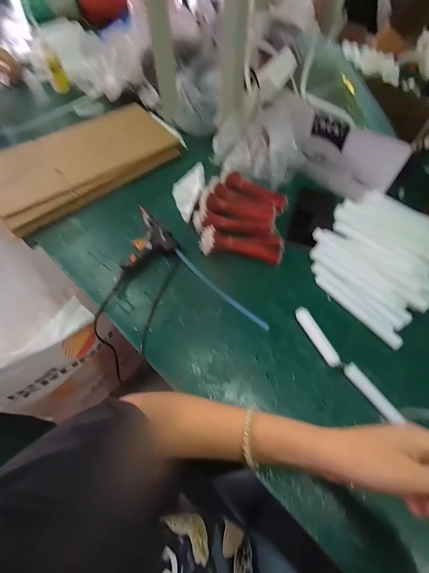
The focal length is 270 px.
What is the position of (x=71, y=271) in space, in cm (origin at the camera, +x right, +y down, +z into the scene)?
(-24.5, -2.5, 46.6)

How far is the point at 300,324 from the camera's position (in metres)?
0.417

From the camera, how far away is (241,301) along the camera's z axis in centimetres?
44.3

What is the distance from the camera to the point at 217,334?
42.1 cm

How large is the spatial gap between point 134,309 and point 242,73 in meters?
0.447

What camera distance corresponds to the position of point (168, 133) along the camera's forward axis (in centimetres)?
62.0

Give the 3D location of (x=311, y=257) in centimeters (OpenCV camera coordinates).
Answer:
(16.7, -5.0, 46.6)

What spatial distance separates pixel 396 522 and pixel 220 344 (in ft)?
0.934

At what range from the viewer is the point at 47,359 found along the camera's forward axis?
0.516 m

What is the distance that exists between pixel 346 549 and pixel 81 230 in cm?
60.2

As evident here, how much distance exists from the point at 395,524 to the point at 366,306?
0.272 m

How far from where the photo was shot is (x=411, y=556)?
0.294m

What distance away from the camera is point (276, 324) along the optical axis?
1.388 ft

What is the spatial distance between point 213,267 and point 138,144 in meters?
0.351

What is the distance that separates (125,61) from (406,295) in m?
0.801

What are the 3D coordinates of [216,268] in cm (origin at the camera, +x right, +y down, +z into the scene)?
(0.3, -3.2, 46.9)

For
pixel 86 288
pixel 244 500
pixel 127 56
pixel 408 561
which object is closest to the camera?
pixel 408 561

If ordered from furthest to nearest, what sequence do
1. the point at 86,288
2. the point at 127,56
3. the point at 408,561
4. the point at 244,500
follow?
the point at 127,56 > the point at 244,500 > the point at 86,288 > the point at 408,561

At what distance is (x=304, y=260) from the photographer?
18.37 inches

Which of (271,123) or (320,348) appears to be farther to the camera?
(271,123)

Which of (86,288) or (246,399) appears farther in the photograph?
(86,288)

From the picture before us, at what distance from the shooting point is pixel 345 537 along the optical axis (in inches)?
11.87

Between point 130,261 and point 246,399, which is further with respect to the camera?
point 130,261
